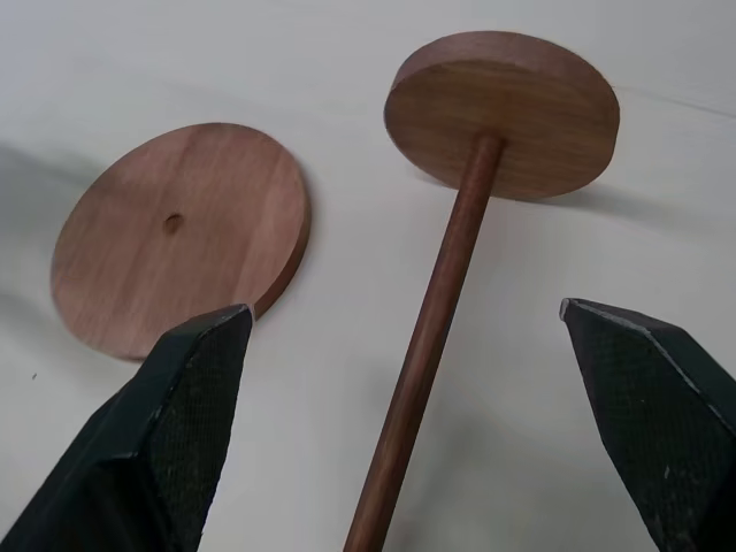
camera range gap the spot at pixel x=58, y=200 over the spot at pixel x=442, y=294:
127 millimeters
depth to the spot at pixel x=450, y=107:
170 millimeters
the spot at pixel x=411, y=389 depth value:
144 millimeters
